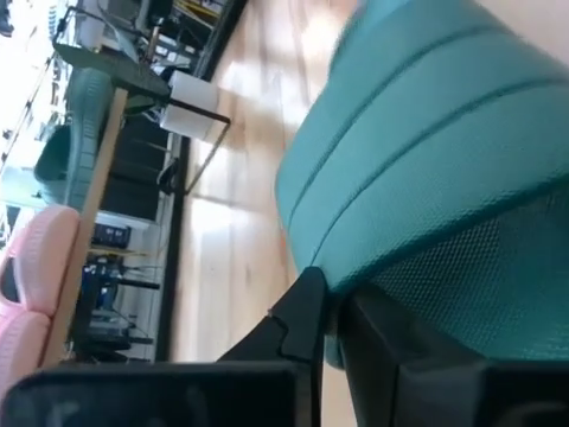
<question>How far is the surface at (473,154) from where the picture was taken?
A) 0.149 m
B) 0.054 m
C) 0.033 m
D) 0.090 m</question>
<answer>D) 0.090 m</answer>
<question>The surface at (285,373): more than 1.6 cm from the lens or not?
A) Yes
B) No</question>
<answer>A) Yes</answer>
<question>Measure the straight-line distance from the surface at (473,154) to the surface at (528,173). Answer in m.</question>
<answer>0.013 m</answer>
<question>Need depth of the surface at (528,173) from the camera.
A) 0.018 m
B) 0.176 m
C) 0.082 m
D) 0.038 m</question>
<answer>C) 0.082 m</answer>
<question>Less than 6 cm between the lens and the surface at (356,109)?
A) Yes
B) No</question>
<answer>B) No</answer>
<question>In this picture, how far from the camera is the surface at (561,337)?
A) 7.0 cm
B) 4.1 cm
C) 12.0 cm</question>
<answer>C) 12.0 cm</answer>
